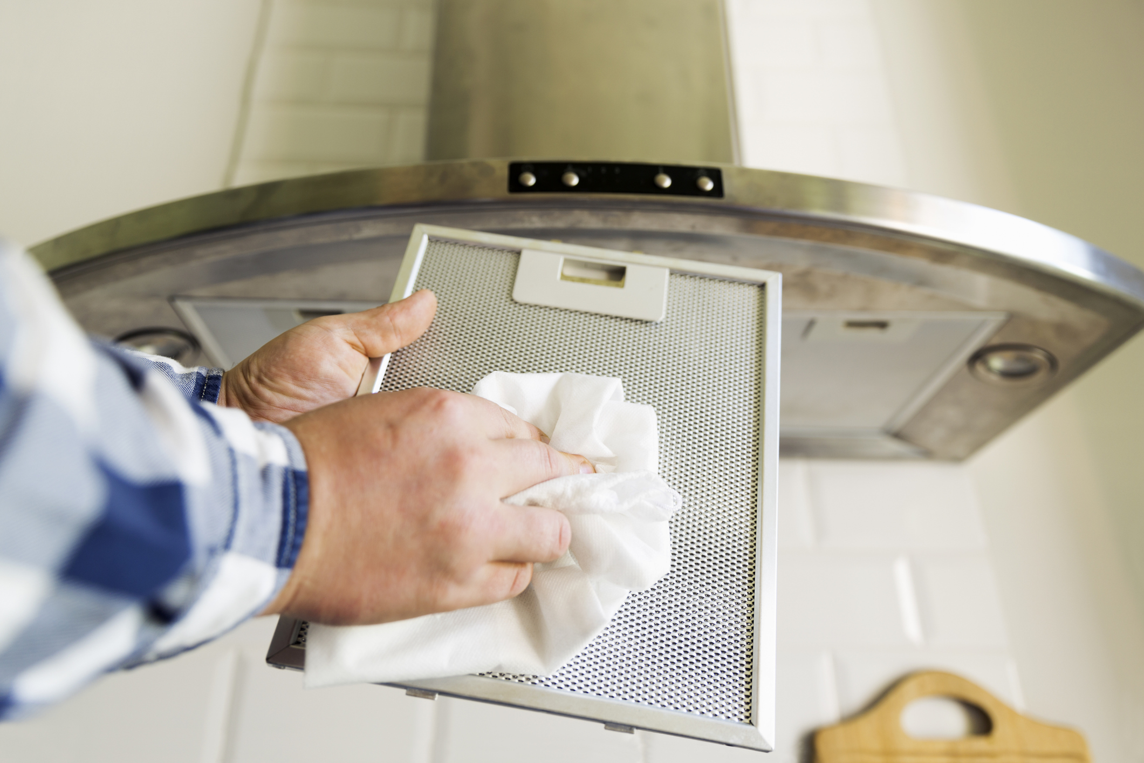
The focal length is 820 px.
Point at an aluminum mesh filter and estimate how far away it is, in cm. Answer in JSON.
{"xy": [693, 459], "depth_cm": 51.4}
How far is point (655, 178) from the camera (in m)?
0.660
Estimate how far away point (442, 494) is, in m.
0.420
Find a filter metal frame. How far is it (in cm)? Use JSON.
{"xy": [766, 526], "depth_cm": 49.4}
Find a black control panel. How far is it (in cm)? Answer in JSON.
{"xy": [613, 177], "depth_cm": 66.7}
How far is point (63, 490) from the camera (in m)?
0.298
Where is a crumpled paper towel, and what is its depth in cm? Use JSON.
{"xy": [560, 585], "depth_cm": 45.1}
